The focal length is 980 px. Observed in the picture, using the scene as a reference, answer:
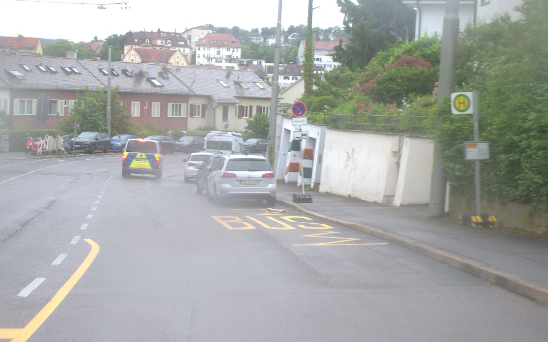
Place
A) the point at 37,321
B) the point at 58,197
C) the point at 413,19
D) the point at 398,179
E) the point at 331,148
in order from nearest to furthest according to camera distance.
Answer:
the point at 37,321
the point at 398,179
the point at 58,197
the point at 331,148
the point at 413,19

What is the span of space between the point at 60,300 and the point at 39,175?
108 ft

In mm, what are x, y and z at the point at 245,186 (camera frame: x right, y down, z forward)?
(-732, 518, 27025)

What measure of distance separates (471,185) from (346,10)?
1682 inches

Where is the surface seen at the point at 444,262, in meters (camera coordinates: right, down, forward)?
(2.41, 1.31, 13.68)

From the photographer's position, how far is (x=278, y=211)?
25082 mm

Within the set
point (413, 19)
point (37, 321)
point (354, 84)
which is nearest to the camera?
point (37, 321)

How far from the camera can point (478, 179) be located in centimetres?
1968

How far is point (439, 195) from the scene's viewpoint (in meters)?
25.1

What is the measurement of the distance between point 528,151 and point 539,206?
3.15 ft

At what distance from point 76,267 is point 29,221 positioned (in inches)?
321

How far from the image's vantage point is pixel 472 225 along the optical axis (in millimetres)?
18426

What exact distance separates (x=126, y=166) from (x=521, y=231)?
31.5 metres

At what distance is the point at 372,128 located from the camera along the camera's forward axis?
31.3 metres

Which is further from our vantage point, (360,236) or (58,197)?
(58,197)

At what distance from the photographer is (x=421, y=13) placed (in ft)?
206

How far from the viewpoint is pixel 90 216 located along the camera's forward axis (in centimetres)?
2304

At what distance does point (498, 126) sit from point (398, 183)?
8.39m

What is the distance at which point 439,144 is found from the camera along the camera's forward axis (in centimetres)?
2497

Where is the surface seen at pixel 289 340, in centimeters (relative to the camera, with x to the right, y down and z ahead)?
(15, 145, 823)

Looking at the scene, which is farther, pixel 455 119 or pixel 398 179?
pixel 398 179

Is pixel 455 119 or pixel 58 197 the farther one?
pixel 58 197

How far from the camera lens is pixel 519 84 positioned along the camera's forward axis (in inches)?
662
